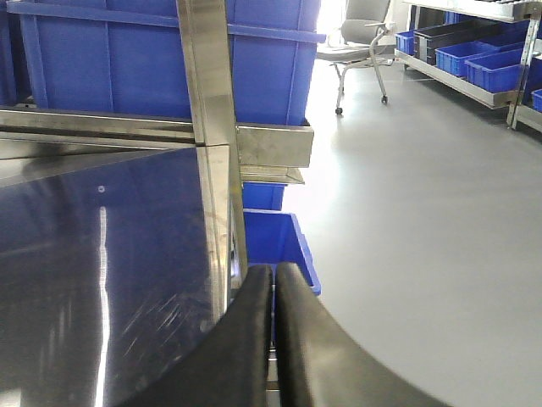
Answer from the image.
- Give the 3D distance separating the surface at x=240, y=159 and the surface at x=137, y=285. Measure in m.
- 0.36 m
- what depth is the surface at x=470, y=168 at
Measure in m.
- 2.40 m
- What's the distance to the surface at x=68, y=298 from the camera position? Measure in m.
- 0.36 m
- how far away is the surface at x=472, y=330 from the surface at x=68, y=298
Measure in m.
- 1.33 m
- Hey, which is nearer the camera, the surface at x=240, y=159 or the surface at x=137, y=285?
- the surface at x=137, y=285
